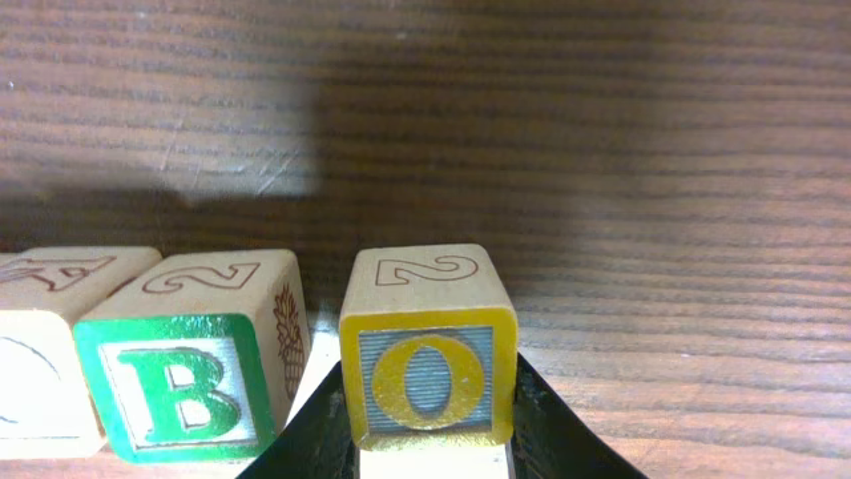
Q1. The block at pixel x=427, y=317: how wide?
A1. Around 3.2 cm across.

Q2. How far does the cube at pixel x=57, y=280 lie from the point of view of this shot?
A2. 7.9 cm, roughly.

